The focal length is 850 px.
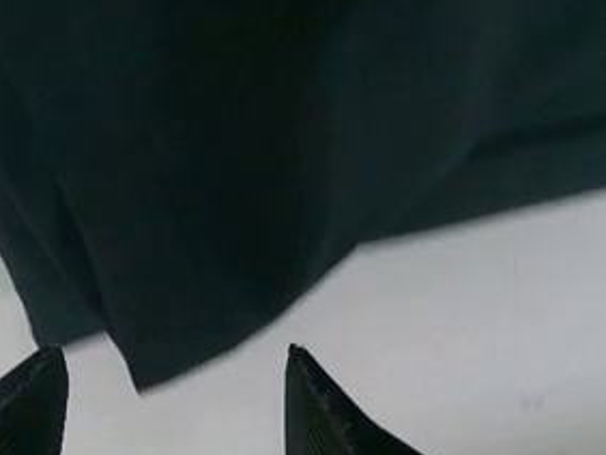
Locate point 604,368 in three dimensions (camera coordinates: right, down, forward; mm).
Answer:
(97, 46, 284)

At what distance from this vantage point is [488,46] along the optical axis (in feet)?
0.577

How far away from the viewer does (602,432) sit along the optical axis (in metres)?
0.310

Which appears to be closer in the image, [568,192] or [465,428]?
[568,192]

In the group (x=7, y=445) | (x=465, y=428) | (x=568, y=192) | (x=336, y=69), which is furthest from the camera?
(x=465, y=428)

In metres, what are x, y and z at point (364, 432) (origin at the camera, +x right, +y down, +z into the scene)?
(0.007, 0.025, 0.104)

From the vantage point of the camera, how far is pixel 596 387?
0.290 m

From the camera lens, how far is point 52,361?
0.134 meters

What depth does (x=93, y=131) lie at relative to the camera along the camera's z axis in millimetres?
167

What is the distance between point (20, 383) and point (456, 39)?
10.6cm

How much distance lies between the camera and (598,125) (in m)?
0.209

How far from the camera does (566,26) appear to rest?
18.0 centimetres

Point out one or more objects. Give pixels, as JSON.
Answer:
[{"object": "shorts", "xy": [377, 22]}]

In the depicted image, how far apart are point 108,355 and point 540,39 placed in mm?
132

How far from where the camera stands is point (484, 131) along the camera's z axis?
0.636 ft

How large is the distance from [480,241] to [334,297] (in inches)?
1.63

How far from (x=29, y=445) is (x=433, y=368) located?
17.1 centimetres

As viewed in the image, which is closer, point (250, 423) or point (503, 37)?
point (503, 37)
